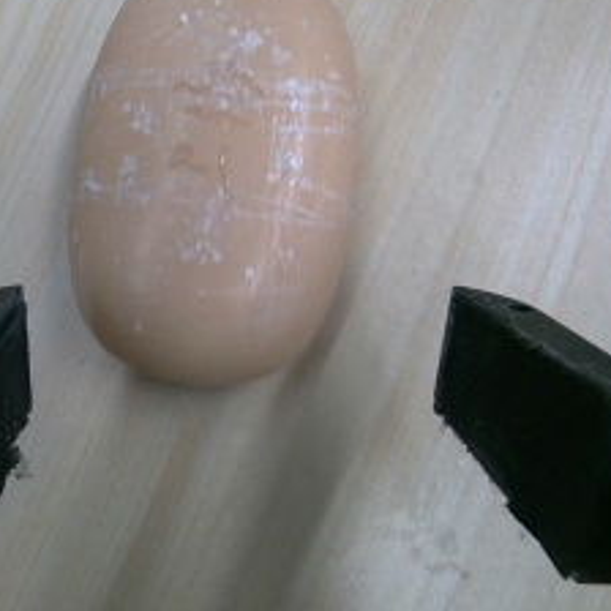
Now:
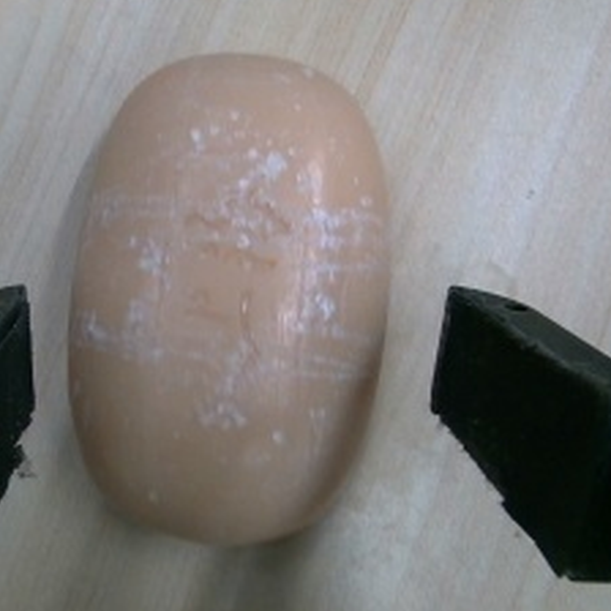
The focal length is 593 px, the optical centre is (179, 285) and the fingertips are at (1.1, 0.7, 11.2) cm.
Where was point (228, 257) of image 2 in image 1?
[209, 118]
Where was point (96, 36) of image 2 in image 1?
out of view
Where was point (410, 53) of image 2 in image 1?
out of view
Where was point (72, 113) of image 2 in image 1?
[82, 26]
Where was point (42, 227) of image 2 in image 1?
[51, 126]
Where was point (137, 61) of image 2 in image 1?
out of view
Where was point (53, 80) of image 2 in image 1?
out of view
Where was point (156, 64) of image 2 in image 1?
out of view
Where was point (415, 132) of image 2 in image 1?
[391, 40]
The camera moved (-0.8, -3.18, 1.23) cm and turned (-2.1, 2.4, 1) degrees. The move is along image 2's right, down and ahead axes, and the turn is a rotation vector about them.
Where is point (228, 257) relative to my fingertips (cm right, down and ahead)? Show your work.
In image 1: (209, 118)
Lens distortion: small
With the camera's turn undone = (209, 118) rotated by (2.1, -2.4, -1) degrees = (181, 94)
Shift in y = 94 - 257 = -163 px
Pixels from centre = 94 - 285 = -191 px
Depth = (focal length × move down - pixels from centre × move ahead) / shift = (593 × (-3.18) - (-191) × 1.23) / (-163) = (-1885.74 - (-234.93)) / (-163) = -1650.81 / (-163) = 10.1 cm
Right of the camera = (x - centre x) × depth / focal length = (228 - 179) × 10.1 / 593 = 0.8 cm
Down from the camera = (y - centre y) × depth / focal length = (257 - 285) × 10.1 / 593 = -0.5 cm
Offset = (right, down, depth) - fingertips = (0.8, -0.5, 10.1) - (1.1, 0.7, 11.2) = (-0.3, -1.2, -1.1) cm
Between the fingers? maybe
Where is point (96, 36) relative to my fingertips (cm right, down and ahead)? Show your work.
In image 1: out of view, so can't triangulate
Depth by eye ≈ 13.4 cm
Right of the camera = (x - centre x) × depth / focal length = (96 - 179) × 13.4 / 593 = -1.9 cm
Down from the camera = (y - centre y) × depth / focal length = (36 - 285) × 13.4 / 593 = -5.6 cm
Offset = (right, down, depth) - fingertips = (-1.9, -5.6, 13.4) - (1.1, 0.7, 11.2) = (-3.0, -6.3, 2.2) cm
Between the fingers? no
